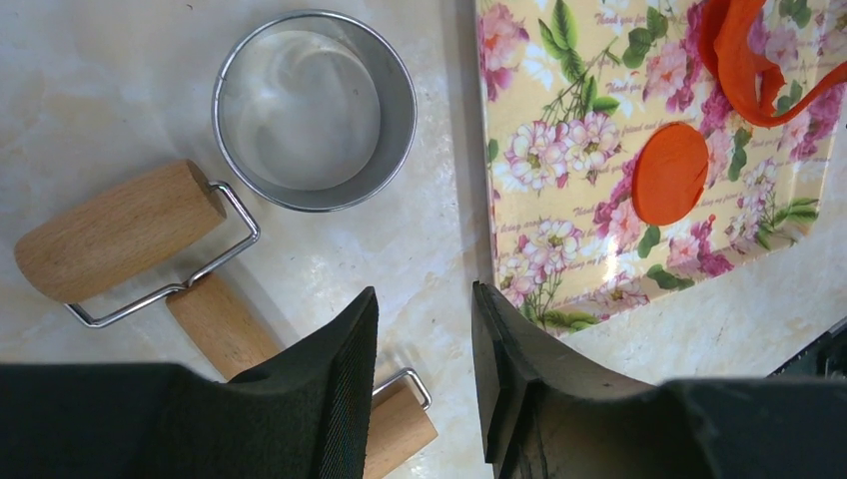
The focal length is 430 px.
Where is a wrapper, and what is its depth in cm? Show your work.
Pixel: (670, 173)
Opposite edges: (653, 225), (687, 123)
Apparent size = √((687 - 653)² + (225 - 123)²) = 108 px
Real size ≈ 6.5 cm
Depth = focal length · real size / apparent size = 430 · 6.5 / 108 = 25.9 cm
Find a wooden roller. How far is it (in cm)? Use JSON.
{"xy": [120, 233], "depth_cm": 14.1}
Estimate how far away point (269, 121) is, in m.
0.18
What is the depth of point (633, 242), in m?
0.28
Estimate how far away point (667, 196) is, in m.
0.27
